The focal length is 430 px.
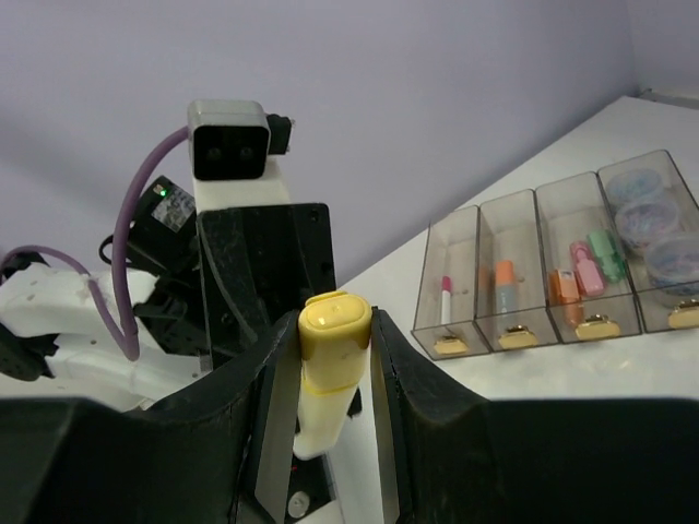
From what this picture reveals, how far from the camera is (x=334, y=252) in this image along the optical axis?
0.775 metres

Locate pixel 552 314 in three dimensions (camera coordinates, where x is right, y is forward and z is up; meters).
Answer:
(0.207, 0.444, -0.052)

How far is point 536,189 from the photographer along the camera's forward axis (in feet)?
1.923

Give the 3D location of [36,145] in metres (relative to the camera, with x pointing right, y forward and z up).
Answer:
(-0.425, 0.575, 0.161)

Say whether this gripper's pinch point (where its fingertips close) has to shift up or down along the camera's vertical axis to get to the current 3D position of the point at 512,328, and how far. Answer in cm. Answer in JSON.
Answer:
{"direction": "down", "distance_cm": 5.0}

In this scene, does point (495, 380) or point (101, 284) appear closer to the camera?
point (101, 284)

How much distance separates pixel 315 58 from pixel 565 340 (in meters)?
0.491

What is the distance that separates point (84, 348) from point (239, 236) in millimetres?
343

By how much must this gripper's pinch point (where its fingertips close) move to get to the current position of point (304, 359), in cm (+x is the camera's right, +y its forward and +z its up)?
(-1.0, -1.0, -1.1)

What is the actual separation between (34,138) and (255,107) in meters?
0.500

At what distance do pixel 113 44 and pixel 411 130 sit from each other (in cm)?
43.1

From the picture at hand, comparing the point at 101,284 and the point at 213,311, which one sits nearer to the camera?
the point at 213,311

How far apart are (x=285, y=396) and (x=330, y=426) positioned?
0.090 m

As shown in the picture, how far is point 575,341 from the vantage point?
46.4 centimetres

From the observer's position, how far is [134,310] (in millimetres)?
361

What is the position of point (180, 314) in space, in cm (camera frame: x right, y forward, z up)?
(-13.6, 34.3, -4.0)

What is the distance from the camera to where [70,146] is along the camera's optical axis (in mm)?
585

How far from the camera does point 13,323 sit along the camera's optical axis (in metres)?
0.416

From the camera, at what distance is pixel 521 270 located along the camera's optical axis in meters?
0.574

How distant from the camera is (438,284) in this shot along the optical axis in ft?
2.032

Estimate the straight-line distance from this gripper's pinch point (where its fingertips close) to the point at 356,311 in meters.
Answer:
0.018

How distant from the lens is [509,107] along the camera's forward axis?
715 millimetres

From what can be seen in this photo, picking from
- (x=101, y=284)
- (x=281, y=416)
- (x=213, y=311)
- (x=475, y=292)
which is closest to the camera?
(x=281, y=416)

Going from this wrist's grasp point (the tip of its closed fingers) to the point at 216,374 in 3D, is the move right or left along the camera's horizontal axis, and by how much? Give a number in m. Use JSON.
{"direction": "left", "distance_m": 0.023}

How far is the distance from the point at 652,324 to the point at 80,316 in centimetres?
54.9

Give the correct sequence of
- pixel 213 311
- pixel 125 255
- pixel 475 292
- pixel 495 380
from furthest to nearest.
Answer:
1. pixel 475 292
2. pixel 495 380
3. pixel 125 255
4. pixel 213 311

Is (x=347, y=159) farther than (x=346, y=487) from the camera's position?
Yes
